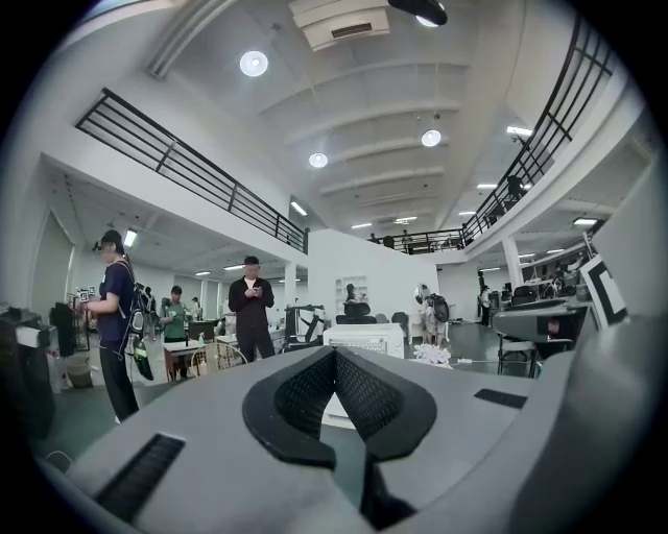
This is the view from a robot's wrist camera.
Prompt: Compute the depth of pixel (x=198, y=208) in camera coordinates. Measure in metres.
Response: 2.09 m or so.

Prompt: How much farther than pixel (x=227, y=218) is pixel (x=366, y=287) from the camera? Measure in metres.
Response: Estimated 2.01 m.

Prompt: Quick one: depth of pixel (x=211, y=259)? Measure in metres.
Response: Estimated at 4.26 m.

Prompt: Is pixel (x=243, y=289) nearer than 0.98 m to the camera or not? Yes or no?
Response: No.

